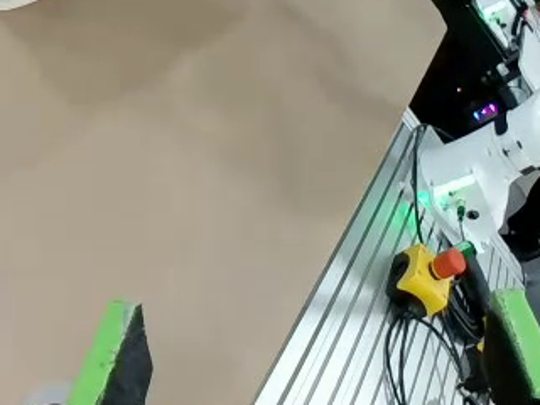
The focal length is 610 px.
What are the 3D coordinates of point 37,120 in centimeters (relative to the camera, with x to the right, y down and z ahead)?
(-15.1, -5.0, 37.6)

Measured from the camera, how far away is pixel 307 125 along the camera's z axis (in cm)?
60.1

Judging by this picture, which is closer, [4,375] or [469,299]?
[4,375]

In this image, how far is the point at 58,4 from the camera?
0.424 meters

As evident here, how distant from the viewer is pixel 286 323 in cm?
46.5

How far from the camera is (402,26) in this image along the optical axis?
91.7cm

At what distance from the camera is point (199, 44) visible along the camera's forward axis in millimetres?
529

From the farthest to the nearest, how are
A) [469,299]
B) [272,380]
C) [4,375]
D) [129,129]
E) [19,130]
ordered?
[469,299] > [272,380] > [129,129] > [19,130] > [4,375]

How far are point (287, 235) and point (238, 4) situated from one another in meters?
0.252

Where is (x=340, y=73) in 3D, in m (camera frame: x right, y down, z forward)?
(0.081, -0.150, 0.699)

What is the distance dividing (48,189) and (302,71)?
350 mm

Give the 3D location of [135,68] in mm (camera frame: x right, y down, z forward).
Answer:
(-105, -102, 460)

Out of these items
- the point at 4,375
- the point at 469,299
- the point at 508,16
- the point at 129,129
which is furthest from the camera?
the point at 508,16

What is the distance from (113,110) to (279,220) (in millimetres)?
165

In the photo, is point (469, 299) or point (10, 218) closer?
point (10, 218)

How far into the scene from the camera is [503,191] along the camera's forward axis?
1029 millimetres

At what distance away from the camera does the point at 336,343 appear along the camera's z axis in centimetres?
71.8

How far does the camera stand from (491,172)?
99.9 cm

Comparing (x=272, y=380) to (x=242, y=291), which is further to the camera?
(x=272, y=380)

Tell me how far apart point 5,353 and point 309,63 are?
0.464 meters

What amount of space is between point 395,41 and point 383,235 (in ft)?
0.942

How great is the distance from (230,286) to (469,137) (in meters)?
0.716

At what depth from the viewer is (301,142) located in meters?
0.581
